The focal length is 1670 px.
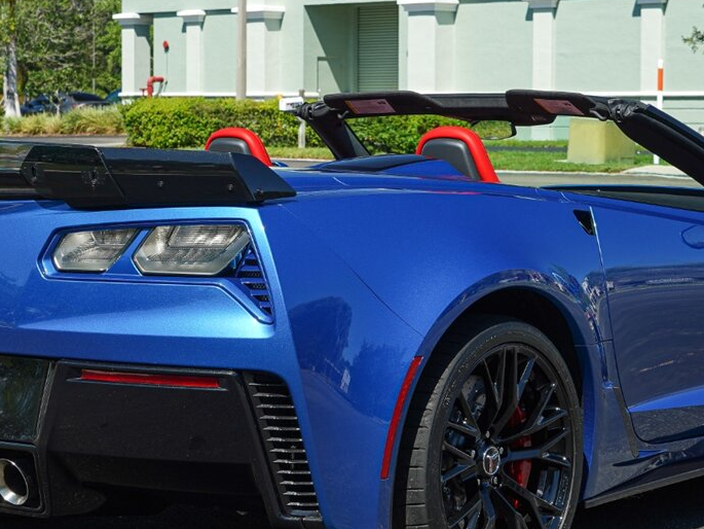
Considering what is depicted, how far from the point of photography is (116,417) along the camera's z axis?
3855 mm

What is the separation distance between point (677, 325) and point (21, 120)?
48.9 metres

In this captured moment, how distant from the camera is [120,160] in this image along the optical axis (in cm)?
389

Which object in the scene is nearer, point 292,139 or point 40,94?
point 292,139

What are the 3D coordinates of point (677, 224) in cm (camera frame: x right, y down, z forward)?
(98, -12, 498)

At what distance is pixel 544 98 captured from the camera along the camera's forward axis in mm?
5304

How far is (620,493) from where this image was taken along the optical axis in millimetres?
4743

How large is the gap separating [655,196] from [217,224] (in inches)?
83.6

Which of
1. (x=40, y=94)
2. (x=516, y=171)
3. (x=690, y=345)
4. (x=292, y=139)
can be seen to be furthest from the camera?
(x=40, y=94)

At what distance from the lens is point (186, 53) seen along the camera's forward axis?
57047 mm

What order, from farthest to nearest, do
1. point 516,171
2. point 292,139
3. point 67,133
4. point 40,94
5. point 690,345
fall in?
1. point 40,94
2. point 67,133
3. point 292,139
4. point 516,171
5. point 690,345

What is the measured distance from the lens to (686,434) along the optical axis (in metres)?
4.94

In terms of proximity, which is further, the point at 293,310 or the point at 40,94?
the point at 40,94

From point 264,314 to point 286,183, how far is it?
0.34 metres

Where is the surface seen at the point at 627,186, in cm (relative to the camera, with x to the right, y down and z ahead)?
(91, -26, 548)

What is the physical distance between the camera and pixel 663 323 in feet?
15.8

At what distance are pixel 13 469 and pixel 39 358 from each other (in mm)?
303

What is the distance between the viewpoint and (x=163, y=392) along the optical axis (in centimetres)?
381

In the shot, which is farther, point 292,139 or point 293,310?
point 292,139

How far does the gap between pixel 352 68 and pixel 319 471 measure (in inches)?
2035

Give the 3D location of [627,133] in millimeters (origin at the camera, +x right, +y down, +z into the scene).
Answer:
(848, -403, 5120)

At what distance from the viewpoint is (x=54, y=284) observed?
3936 mm

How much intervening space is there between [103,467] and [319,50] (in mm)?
50944
